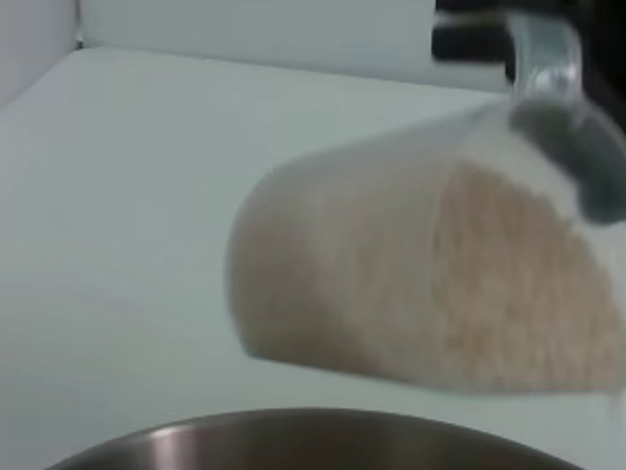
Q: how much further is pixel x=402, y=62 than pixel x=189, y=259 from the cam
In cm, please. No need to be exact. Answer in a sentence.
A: Behind pixel x=189, y=259, at a greater camera distance, sits pixel x=402, y=62, by 20 cm.
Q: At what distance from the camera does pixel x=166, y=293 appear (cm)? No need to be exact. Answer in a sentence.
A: From the viewpoint of this photo, pixel x=166, y=293 is 59 cm away.
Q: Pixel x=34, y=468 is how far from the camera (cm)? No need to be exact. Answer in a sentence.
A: Pixel x=34, y=468 is at a depth of 48 cm.
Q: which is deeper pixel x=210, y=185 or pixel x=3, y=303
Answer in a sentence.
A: Seen from the camera, of pixel x=210, y=185 and pixel x=3, y=303 the further one is pixel x=210, y=185.
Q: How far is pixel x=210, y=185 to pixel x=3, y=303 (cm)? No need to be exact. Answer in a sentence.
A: The actual distance between pixel x=210, y=185 and pixel x=3, y=303 is close to 15 cm.
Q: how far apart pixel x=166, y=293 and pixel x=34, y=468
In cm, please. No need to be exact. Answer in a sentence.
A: The direct distance between pixel x=166, y=293 and pixel x=34, y=468 works out to 14 cm.
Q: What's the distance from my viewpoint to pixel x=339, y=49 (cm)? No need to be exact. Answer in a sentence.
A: From the viewpoint of this photo, pixel x=339, y=49 is 83 cm away.
